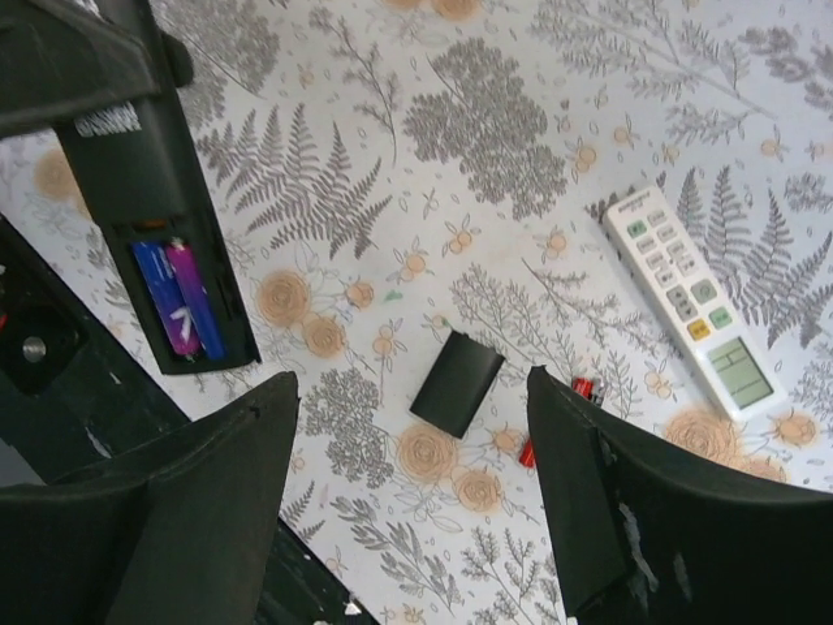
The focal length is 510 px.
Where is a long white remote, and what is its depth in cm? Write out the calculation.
Location: (667, 263)
Opposite edges: (625, 200), (761, 413)
Apparent span = sqrt((761 - 625)^2 + (413 - 200)^2) = 253 px
True span: about 14.7 cm
Distance from the camera = focal length * true span / apparent span = 510 * 14.7 / 253 = 29.6 cm
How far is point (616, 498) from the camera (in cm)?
8.4
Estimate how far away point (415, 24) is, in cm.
35.2
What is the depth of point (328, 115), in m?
0.361
